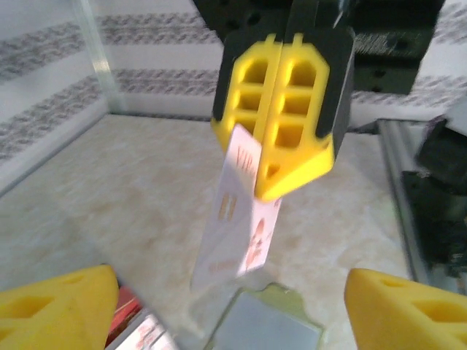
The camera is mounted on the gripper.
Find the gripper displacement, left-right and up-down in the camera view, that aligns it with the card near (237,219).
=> Move 0.2 cm to the right and 1.0 cm up.
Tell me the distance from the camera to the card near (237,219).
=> Around 11.0 cm.
